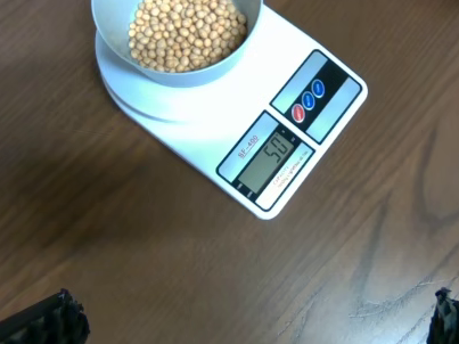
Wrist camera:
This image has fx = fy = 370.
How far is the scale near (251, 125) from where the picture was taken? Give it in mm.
Approximately 307 millimeters.
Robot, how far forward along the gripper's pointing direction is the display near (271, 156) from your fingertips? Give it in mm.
The display near (271, 156) is 217 millimeters ahead.
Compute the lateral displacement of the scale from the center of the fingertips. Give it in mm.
7 millimeters left or so.
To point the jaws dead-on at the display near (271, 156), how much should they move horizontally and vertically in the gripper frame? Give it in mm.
Shift 10 millimeters right and 38 millimeters down.
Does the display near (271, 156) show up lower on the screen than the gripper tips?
No.
